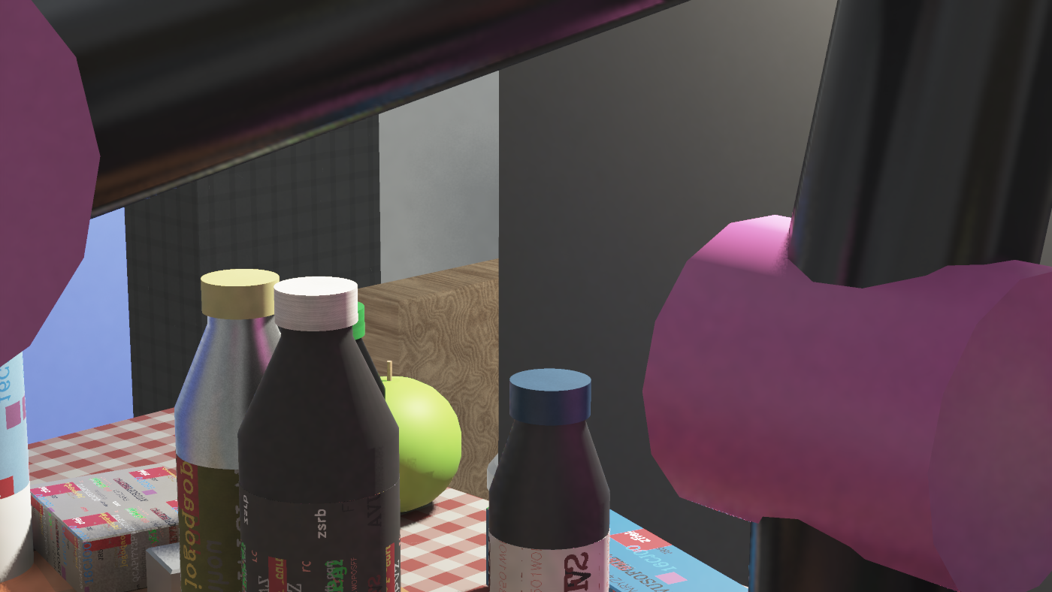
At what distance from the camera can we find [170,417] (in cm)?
116.0

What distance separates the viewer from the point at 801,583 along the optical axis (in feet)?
2.082

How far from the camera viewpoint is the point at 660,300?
4.210 ft

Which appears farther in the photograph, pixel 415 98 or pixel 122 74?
pixel 415 98

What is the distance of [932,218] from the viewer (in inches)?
23.91

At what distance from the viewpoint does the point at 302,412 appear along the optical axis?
691mm

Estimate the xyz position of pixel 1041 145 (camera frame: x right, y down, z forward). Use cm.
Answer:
(16.3, -4.8, 61.7)

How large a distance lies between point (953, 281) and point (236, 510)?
29.7 centimetres

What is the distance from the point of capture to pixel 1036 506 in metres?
0.620

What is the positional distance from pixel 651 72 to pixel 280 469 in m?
0.624

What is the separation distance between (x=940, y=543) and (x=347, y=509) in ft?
0.713

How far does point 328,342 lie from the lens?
69.6 centimetres

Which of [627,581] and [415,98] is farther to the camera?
[627,581]

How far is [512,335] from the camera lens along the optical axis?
1386 millimetres

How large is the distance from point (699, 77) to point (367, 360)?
16.63 inches

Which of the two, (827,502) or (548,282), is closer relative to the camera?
(827,502)

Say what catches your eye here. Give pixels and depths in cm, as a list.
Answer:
- box [105, 525]: 89.3 cm

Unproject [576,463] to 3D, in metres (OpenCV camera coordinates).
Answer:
(0.018, 0.061, 0.711)
